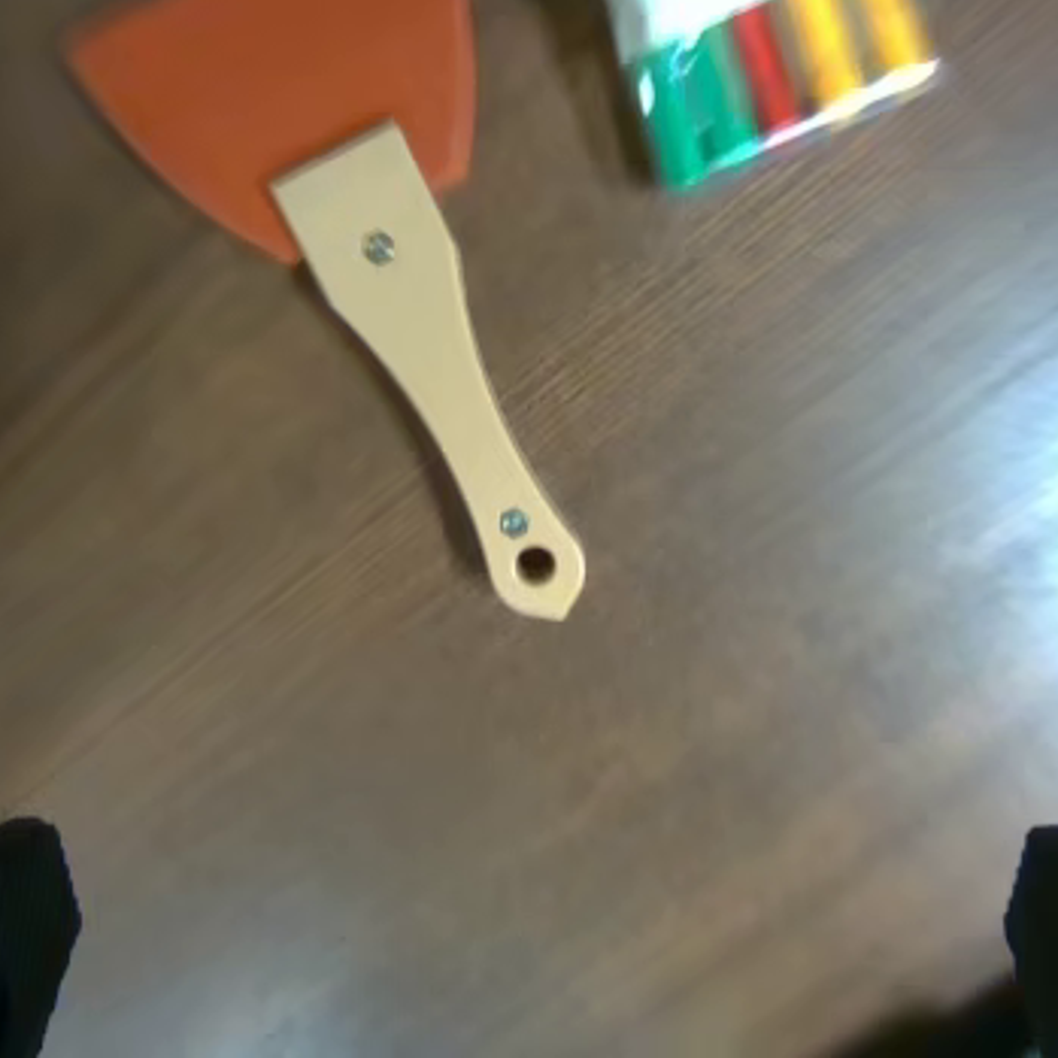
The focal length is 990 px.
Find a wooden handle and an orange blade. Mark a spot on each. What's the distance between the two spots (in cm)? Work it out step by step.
Wooden handle: pixel (353, 198), depth ≈ 23.5 cm
Orange blade: pixel (253, 68), depth ≈ 23.4 cm
Offset across the image ≈ 3.9 cm
Depth offset = 23.5 - 23.4 = 0.1 cm
Total distance = sqrt(offset across the image^2 + depth offset^2) = sqrt(3.9^2 + 0.1^2) = 3.9 cm
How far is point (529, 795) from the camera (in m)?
0.293
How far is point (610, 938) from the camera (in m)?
0.305
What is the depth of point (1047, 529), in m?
0.272
